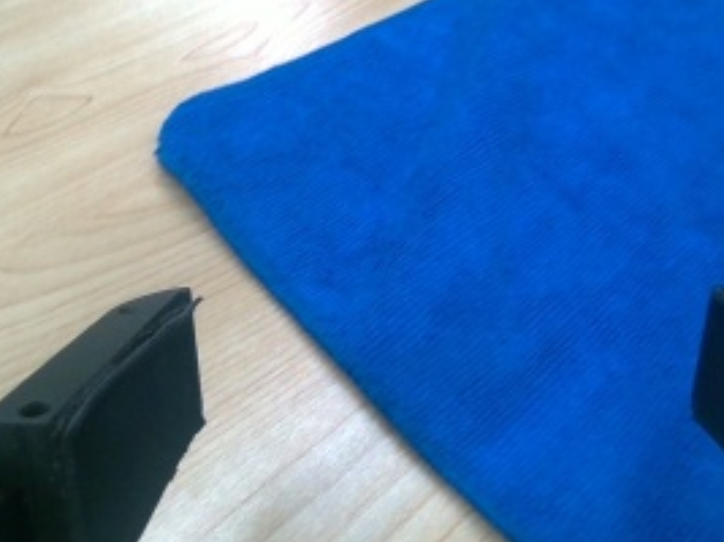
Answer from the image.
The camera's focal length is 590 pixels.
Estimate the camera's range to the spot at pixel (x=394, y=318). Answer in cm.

17.6 cm

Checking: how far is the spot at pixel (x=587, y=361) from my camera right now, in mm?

172 mm

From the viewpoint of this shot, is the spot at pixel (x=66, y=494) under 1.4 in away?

No

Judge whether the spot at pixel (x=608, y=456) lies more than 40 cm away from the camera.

No

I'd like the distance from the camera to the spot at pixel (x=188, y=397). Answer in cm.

9.3 cm

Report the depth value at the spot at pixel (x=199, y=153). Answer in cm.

20.1 cm

